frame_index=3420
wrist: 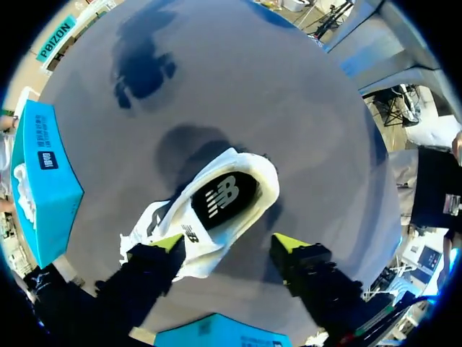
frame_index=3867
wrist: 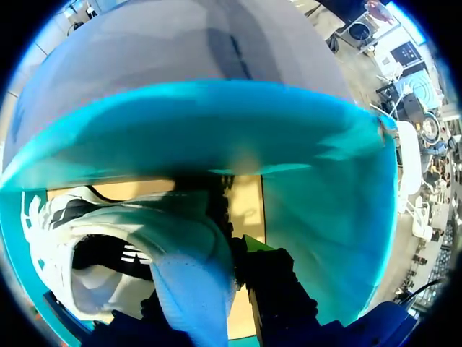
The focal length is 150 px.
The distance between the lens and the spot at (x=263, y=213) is 16 cm.
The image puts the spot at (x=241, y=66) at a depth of 17 cm.
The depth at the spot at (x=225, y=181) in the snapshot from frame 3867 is 16 cm.
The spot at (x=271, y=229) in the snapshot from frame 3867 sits 15 cm from the camera.
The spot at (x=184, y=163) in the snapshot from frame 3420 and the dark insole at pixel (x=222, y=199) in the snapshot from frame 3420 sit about 9 cm from each other.
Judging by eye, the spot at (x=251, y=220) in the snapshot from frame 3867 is 16 cm from the camera.
